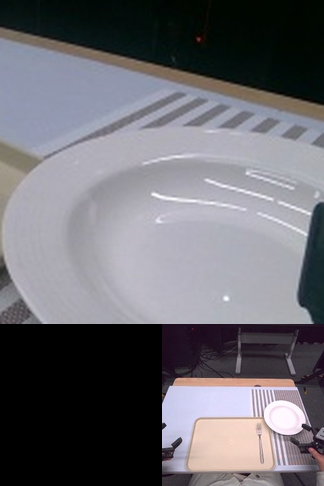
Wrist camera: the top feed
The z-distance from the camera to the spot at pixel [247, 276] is 23.2 cm.
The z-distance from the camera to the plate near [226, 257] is 24.2 cm.
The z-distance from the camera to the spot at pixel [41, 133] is 36.0 cm.
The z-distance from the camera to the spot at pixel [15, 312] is 19.5 cm.
